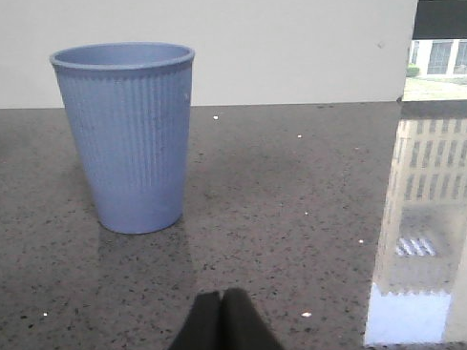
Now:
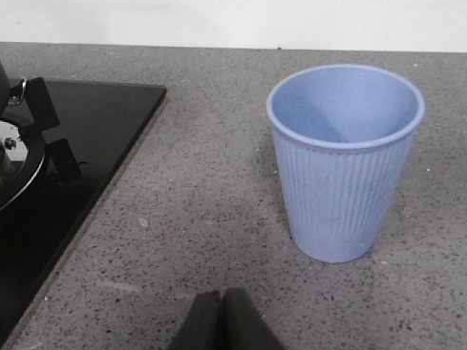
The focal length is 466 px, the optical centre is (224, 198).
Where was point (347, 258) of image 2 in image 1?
[153, 226]
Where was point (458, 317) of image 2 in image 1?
[258, 254]
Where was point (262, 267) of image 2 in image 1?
[63, 246]
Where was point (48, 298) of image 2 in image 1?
out of view
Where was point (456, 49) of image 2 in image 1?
[253, 102]
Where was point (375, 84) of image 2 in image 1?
[159, 57]
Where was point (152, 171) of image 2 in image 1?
out of view
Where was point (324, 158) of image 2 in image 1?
[101, 84]
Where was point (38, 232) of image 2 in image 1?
out of view
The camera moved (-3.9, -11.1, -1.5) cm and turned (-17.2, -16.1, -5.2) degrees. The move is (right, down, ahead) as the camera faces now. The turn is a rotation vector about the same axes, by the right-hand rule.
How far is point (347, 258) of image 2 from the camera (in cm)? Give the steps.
Match in image 1: (153, 226)
Lens distortion: small
Corrected for the turn = (153, 226) rotated by (17.2, 16.1, 5.2) degrees = (290, 83)
Disparity in y = 83 - 258 = -175 px
Pixels from centre = 83 - 198 = -115 px
Depth = (focal length * move down - pixels from centre * move ahead) / disparity = (466 * (-11.1) - (-115) * (-1.5)) / (-175) = (-5172.6 - 172.5) / (-175) = -5345.1 / (-175) = 30.5 cm
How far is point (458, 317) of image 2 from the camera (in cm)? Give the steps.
Match in image 1: (258, 254)
Lens distortion: small
Corrected for the turn = (258, 254) rotated by (17.2, 16.1, 5.2) degrees = (399, 121)
Disparity in y = 121 - 317 = -196 px
Pixels from centre = 121 - 198 = -77 px
Depth = (focal length * move down - pixels from centre * move ahead) / disparity = (466 * (-11.1) - (-77) * (-1.5)) / (-196) = (-5172.6 - 115.5) / (-196) = -5288.1 / (-196) = 27.0 cm
